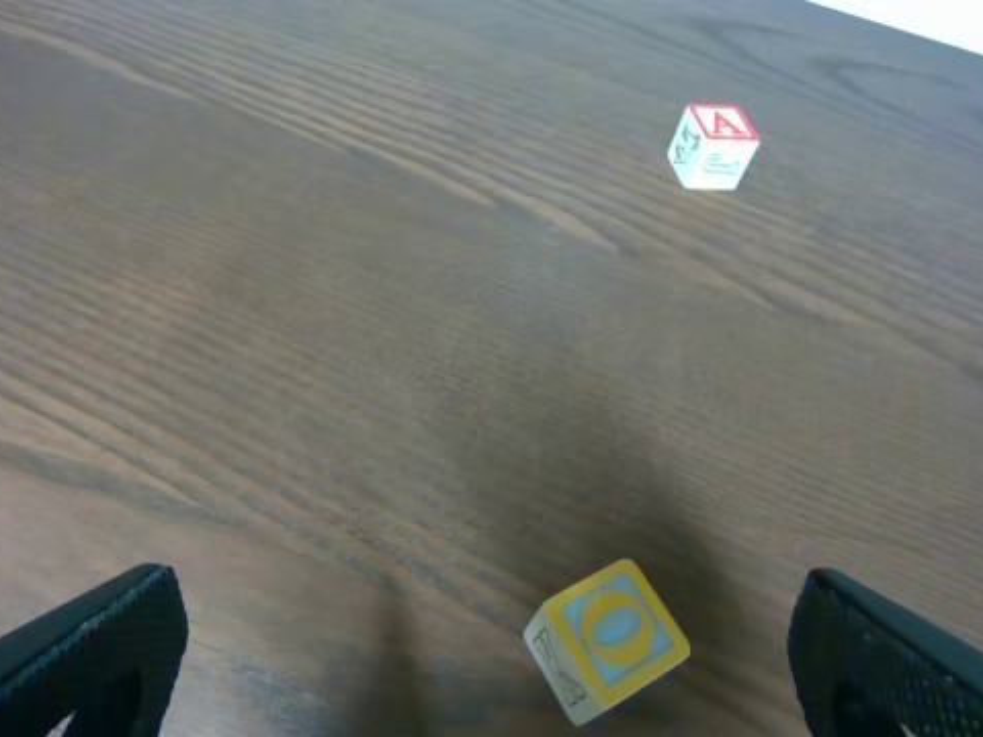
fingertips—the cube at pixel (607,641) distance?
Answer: Roughly 3.5 inches
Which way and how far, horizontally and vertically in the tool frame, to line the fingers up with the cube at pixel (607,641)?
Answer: 1.3 inches right / 2.6 inches down
